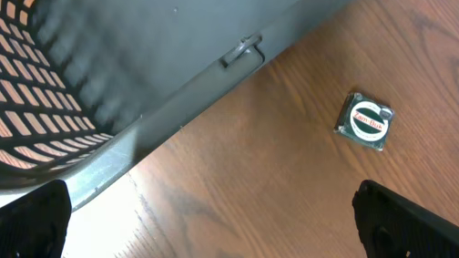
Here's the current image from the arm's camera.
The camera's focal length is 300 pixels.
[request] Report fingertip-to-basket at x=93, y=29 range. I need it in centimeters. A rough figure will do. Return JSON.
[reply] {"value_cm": 37}
